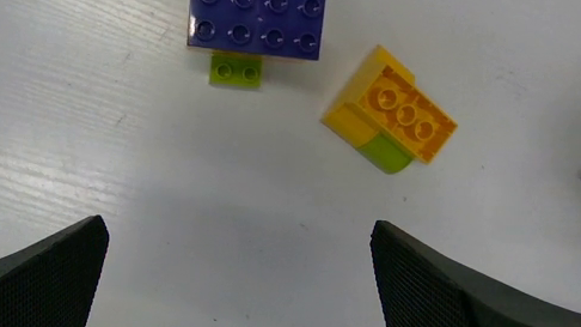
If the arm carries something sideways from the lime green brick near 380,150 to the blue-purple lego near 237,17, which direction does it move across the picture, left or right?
left
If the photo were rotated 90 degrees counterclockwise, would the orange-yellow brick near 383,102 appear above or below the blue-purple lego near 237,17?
above
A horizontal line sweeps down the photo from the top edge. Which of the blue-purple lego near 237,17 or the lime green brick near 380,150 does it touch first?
the blue-purple lego
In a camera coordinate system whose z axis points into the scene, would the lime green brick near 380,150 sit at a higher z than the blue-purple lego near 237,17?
yes
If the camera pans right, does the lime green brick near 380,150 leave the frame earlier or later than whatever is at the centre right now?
later
